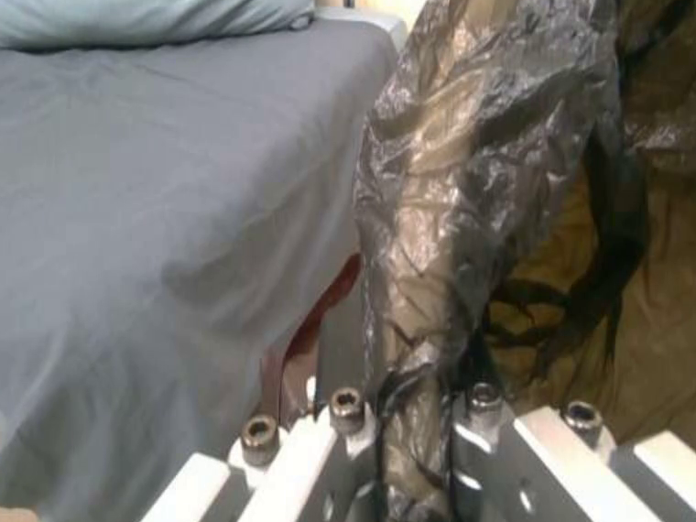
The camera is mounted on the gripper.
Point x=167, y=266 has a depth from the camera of 0.373 m.
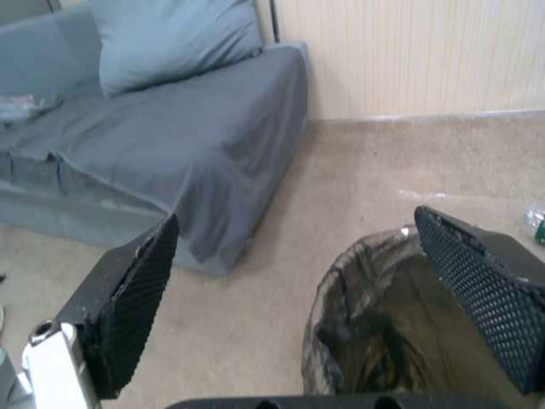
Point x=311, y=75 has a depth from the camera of 1.228 m.
